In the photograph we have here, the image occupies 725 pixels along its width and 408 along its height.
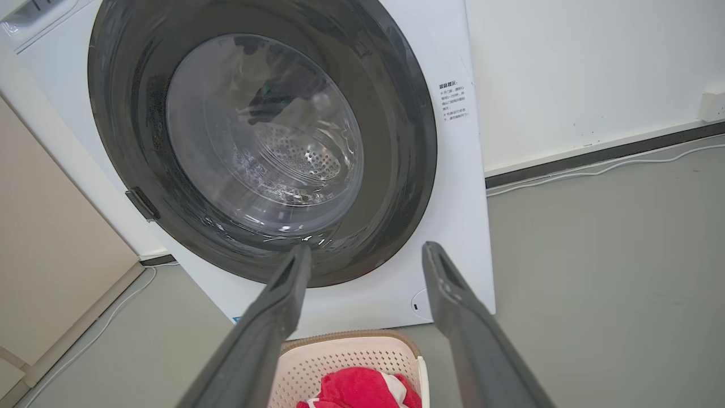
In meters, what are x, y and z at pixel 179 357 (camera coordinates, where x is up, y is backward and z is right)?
(-0.385, -0.674, -0.453)

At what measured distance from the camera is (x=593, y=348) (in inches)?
17.14

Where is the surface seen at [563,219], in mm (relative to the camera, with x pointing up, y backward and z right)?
(-39, -666, 493)

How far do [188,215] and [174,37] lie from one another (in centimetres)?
26.6

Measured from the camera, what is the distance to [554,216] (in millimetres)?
679

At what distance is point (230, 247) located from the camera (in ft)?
1.532

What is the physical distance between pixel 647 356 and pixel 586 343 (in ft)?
0.266

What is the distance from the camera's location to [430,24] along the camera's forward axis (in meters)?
0.301

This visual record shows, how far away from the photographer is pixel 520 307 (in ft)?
1.728

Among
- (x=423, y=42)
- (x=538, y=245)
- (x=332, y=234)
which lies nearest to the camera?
(x=423, y=42)

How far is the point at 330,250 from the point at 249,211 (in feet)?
0.486

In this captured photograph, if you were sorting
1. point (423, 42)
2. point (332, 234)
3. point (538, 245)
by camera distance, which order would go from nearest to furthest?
point (423, 42) < point (332, 234) < point (538, 245)

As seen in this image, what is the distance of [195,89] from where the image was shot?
363mm

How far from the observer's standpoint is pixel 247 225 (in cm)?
45.9

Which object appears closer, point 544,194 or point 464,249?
point 464,249

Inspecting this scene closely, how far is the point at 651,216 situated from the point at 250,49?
84.9 cm

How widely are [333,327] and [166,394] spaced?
403 mm

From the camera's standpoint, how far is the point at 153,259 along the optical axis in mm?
1108

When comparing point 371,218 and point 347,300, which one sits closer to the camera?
point 371,218

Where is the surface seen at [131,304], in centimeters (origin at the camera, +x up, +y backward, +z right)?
(-34.4, -91.2, -77.7)

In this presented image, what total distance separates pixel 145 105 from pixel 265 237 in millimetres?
251

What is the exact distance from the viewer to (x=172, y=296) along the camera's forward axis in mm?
878

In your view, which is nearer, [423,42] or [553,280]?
[423,42]
